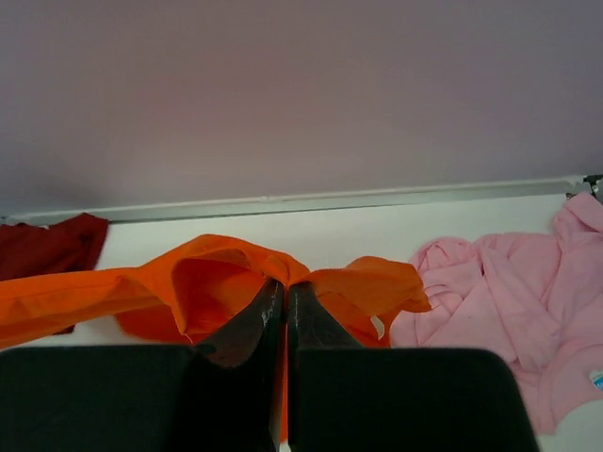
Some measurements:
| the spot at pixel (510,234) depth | 54.8 cm. |
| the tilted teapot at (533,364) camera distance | Not in view. |
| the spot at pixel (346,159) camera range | 56.7 cm. |
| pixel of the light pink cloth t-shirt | (509,282) |
